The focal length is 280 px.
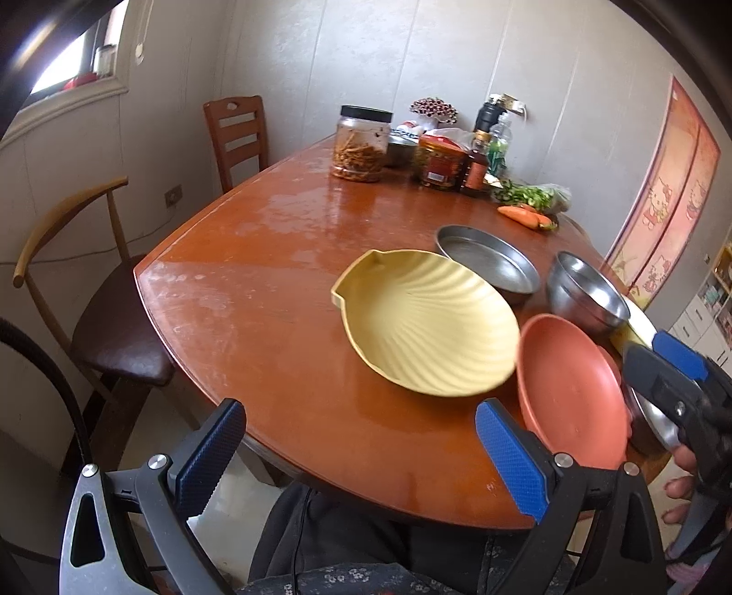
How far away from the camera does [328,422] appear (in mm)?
153

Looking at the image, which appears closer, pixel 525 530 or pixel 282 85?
pixel 525 530

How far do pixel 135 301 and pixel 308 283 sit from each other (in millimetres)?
627

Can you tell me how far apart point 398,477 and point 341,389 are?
0.064 metres

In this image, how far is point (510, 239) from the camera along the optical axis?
1.346ft

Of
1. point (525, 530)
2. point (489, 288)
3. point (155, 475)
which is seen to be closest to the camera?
point (155, 475)

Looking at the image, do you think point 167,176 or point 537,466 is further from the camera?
point 167,176

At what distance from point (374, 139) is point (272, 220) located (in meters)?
0.246

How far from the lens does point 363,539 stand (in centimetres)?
27.0

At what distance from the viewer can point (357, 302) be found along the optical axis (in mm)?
210

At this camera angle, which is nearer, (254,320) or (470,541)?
(254,320)

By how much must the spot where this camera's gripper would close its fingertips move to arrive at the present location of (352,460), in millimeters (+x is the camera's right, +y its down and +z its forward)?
(-5, 42, 8)

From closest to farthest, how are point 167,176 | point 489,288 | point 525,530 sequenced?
1. point 525,530
2. point 489,288
3. point 167,176

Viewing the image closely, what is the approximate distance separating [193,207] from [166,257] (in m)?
1.220

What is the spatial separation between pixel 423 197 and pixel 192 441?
0.491 m

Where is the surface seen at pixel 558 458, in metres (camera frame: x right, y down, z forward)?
(0.061, 0.043, 0.063)

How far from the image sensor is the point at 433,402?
0.173 m

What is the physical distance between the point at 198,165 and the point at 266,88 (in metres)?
0.501

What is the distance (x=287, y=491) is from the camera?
0.358 meters

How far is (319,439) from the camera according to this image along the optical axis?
145 mm

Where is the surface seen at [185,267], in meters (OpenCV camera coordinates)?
(-0.168, -0.050, 0.225)

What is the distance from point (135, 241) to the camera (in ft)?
2.579

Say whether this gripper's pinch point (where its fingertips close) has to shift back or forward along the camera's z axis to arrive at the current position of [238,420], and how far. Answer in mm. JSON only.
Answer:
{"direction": "back", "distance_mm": 31}

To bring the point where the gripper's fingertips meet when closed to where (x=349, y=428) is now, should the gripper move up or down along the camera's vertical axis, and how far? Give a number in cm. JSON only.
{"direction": "down", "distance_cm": 2.8}

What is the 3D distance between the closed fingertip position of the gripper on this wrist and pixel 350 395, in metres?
0.040

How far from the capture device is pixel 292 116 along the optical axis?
3.404 feet

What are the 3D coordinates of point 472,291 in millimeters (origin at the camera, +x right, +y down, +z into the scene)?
(99, -26, 238)
